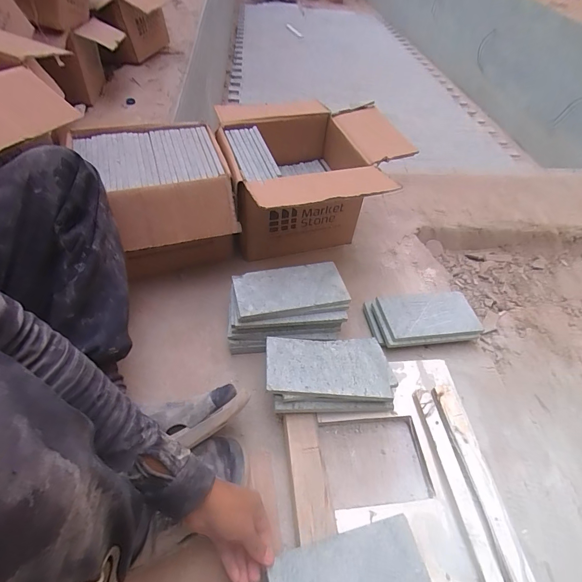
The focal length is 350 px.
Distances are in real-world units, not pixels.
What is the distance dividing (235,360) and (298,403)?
0.164 m

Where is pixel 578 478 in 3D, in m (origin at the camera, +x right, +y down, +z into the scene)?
(0.492, 0.320, 0.606)

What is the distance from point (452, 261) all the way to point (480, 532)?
668mm

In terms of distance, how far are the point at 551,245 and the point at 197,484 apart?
1.115 metres

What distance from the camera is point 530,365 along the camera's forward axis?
0.774m

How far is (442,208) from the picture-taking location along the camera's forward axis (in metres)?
1.015

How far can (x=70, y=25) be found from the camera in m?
1.049

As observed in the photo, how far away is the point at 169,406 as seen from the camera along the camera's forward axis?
0.499 m

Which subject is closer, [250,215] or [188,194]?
[188,194]

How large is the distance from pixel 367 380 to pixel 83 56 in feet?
4.340

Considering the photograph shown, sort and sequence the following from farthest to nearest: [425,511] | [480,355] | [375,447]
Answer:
[480,355] → [375,447] → [425,511]

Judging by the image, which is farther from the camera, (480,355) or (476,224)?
(476,224)

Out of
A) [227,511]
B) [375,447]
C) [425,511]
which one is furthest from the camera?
[375,447]

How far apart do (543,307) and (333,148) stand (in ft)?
2.164

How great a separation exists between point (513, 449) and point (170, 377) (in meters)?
0.601

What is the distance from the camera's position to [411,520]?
50.2 cm

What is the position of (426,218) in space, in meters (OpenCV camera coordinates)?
(0.373, -0.199, 0.977)

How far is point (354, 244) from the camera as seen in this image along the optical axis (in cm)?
88.6

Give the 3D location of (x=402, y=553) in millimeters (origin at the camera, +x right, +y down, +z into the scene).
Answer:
(145, 341, 460)

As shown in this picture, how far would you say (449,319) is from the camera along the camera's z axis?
2.319ft

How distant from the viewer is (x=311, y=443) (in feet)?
1.788

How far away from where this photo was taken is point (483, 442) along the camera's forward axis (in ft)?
1.959

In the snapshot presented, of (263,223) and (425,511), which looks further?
(263,223)
